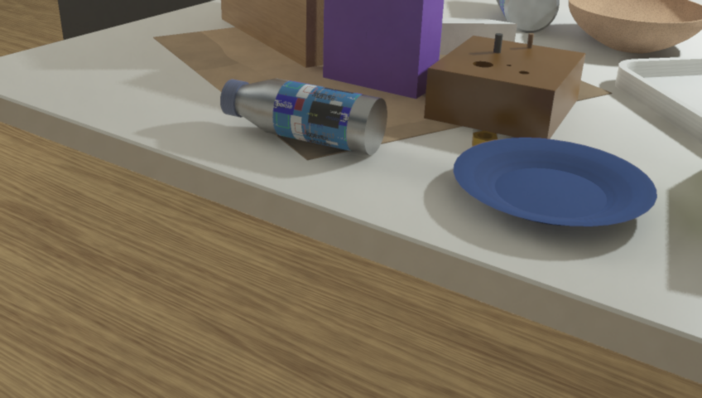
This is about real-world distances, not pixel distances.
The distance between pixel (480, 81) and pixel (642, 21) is 282 millimeters.
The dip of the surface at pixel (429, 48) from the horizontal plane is 90 degrees.
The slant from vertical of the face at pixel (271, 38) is 0 degrees.
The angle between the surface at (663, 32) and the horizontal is 65 degrees.
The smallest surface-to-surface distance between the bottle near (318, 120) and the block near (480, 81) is 67 millimeters.
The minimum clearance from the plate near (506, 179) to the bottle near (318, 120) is 69 millimeters.
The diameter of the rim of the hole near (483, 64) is 18 millimeters.
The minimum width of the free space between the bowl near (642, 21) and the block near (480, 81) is 146 millimeters.
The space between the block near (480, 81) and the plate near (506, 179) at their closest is 24 millimeters.
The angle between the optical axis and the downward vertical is 62 degrees.
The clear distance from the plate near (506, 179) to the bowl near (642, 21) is 288 millimeters.
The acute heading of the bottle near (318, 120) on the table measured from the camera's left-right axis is 25 degrees.
